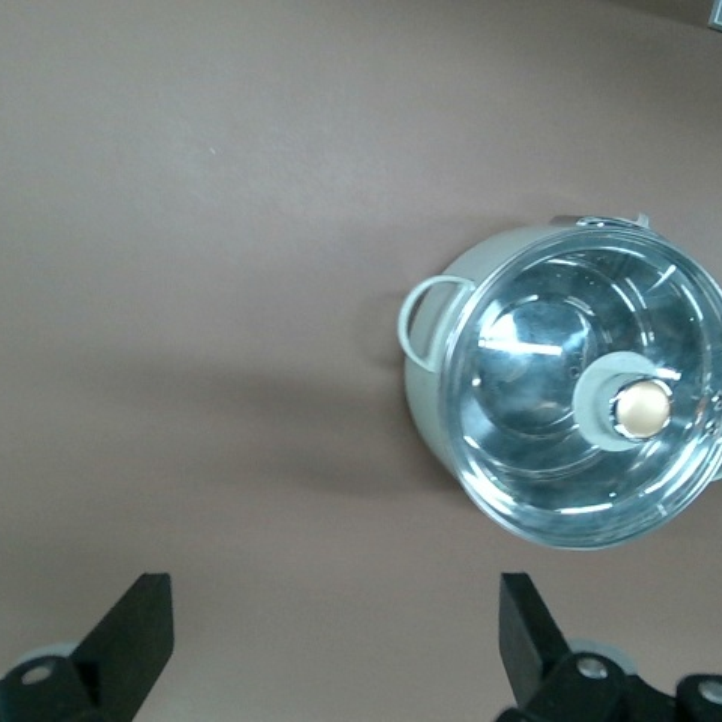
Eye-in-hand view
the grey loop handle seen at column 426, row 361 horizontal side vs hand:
right
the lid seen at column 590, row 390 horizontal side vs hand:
right
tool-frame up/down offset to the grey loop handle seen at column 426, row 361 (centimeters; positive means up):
4.3
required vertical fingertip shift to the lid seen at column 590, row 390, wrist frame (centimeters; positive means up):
2.6
